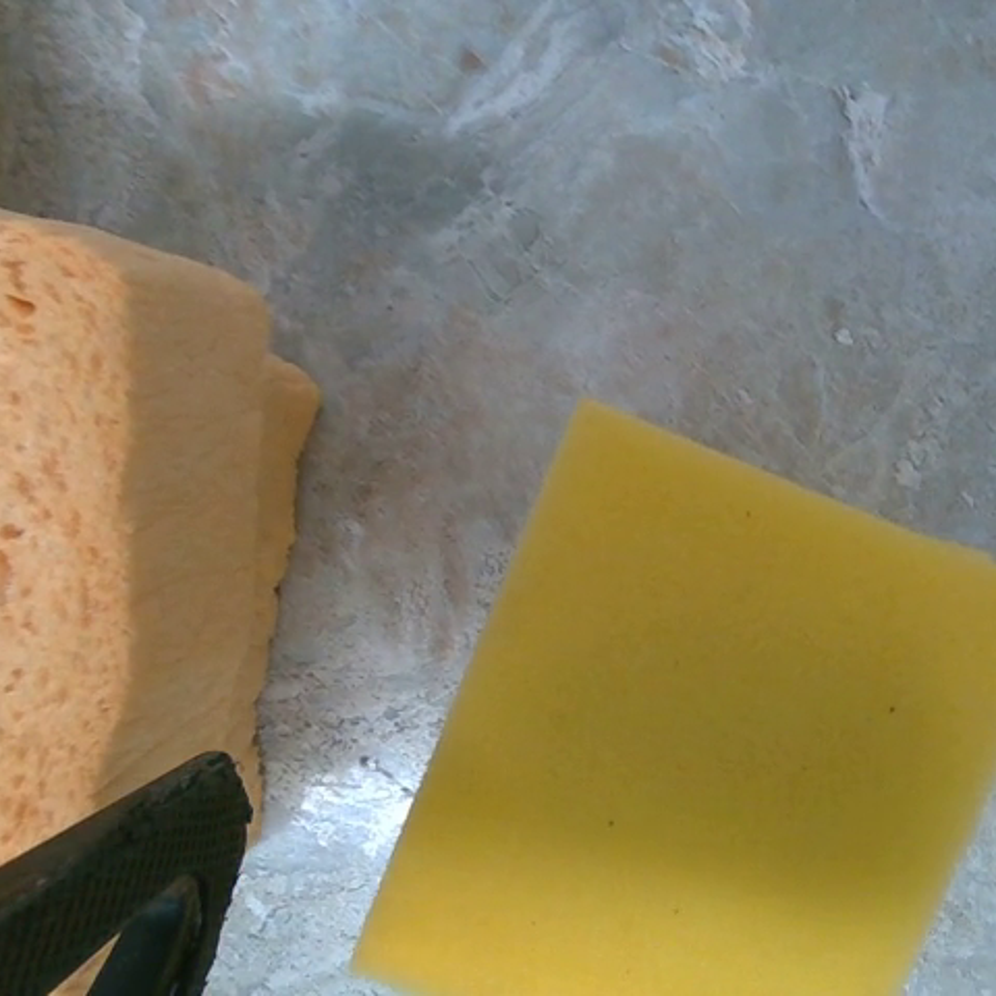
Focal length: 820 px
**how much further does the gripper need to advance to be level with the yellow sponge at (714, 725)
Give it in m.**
0.012 metres

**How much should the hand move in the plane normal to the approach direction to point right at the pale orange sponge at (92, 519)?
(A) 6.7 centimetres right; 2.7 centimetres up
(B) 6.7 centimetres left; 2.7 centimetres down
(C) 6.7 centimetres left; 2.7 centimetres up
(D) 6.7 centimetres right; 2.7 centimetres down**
C

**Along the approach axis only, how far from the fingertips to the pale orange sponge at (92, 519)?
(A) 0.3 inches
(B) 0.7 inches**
B

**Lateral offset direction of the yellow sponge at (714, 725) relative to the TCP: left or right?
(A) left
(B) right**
B

